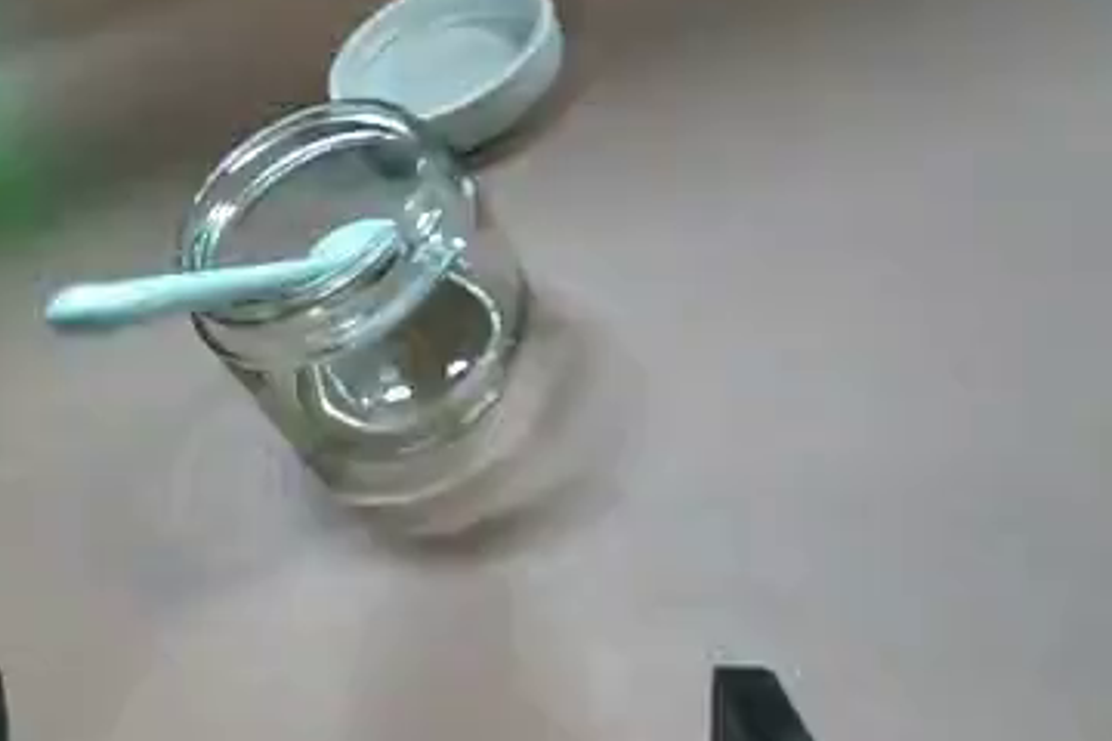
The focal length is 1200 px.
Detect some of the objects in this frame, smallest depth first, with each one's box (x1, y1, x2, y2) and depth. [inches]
white plastic spoon: [43, 219, 395, 330], 11.1 in
clear glass jar: [179, 102, 528, 503], 11.7 in

